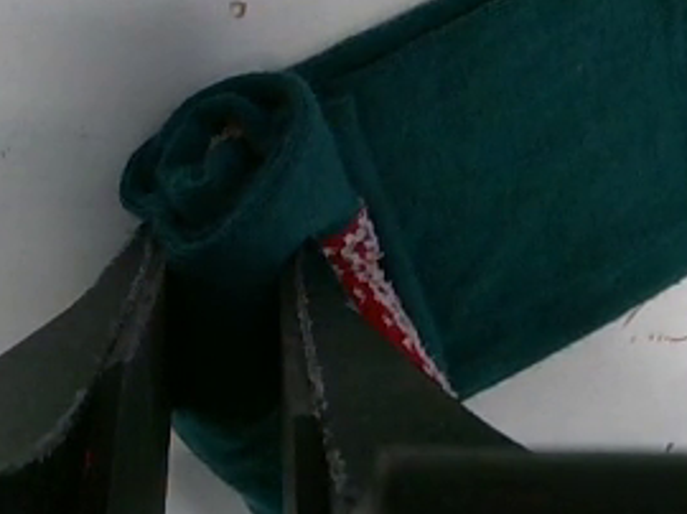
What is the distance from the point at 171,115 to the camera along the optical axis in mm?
153

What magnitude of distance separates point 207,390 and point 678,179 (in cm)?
11.0

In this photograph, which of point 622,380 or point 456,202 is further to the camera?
point 622,380

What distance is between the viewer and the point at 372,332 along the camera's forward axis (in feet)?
0.341

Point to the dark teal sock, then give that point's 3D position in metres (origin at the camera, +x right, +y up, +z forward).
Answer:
[583, 128], at (0.044, 0.024, 0.185)

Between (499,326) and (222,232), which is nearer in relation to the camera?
(222,232)

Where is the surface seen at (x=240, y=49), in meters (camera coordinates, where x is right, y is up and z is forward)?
(-0.016, 0.032, 0.153)

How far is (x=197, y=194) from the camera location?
0.139m

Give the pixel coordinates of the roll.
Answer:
[227,159]

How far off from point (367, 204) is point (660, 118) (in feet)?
0.207

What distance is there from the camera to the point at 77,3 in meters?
0.138

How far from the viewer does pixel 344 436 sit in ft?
0.251

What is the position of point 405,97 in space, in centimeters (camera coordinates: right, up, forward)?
(1.0, 2.7, 16.6)

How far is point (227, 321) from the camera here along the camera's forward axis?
139 millimetres

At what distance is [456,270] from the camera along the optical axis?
0.613 feet

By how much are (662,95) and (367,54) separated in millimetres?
63

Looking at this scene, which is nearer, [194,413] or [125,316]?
[125,316]

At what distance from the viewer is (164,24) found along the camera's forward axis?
0.476 feet

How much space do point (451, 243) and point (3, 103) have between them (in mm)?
83
